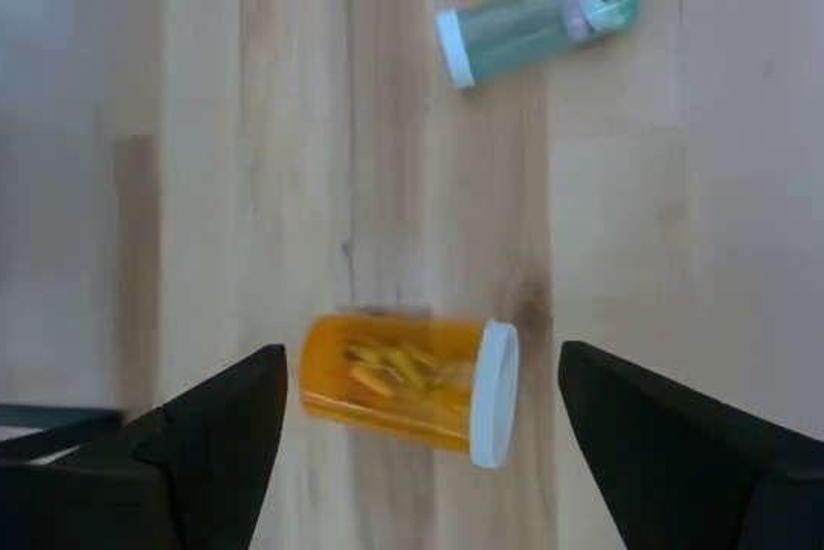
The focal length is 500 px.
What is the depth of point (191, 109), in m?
0.23
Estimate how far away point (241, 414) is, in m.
0.08
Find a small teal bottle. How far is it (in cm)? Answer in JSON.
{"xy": [502, 35], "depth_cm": 17.0}
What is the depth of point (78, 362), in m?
0.25
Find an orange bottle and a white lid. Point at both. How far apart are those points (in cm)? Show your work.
Orange bottle: pixel (408, 376), depth: about 16.7 cm
White lid: pixel (496, 372), depth: about 14.6 cm
Difference in the image plane: about 2.5 cm
Depth difference = 16.7 - 14.6 = 2.1 cm
Distance = sqrt(difference in the image plane^2 + depth difference^2) = sqrt(2.5^2 + 2.1^2) = 3.3 cm
